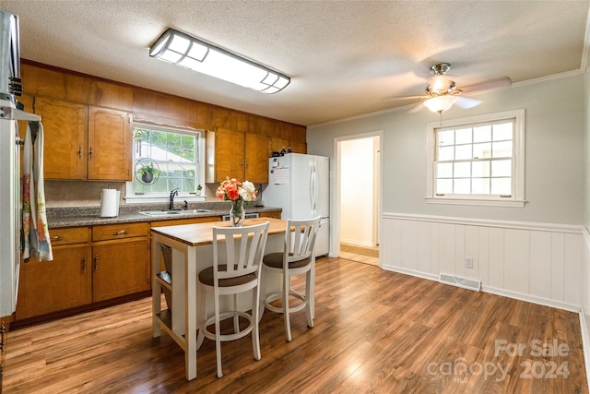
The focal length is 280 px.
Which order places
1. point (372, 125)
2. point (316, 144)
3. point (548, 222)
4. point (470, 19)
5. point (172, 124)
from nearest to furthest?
point (470, 19)
point (548, 222)
point (172, 124)
point (372, 125)
point (316, 144)

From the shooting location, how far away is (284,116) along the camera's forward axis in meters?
4.77

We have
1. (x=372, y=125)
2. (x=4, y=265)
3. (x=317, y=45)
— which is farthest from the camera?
(x=372, y=125)

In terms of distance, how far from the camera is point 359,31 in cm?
215

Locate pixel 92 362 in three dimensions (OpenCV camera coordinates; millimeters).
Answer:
(-1439, 1174, 2021)

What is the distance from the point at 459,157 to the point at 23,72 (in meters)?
4.83

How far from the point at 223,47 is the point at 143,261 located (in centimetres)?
236

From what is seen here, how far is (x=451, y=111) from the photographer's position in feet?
12.0

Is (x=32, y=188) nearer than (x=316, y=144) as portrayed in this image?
Yes

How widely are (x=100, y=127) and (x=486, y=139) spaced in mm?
4459

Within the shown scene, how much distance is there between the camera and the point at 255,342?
2.05 m

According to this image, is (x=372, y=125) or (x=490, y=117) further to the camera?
(x=372, y=125)

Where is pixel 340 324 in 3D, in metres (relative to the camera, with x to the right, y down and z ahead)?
(0.42, 1.16, 2.60)

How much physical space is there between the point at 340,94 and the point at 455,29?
160 centimetres

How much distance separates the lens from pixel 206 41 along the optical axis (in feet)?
7.66

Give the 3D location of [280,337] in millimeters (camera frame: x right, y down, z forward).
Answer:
(-119, 1165, 2363)

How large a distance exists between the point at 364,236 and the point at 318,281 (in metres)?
2.67

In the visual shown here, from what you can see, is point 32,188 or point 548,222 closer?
point 32,188

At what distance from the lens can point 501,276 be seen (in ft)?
10.9

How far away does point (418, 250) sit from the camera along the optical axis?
3.99 meters

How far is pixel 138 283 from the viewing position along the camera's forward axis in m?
3.11

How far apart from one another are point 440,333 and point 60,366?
2.91 m

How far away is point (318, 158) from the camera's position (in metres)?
4.89
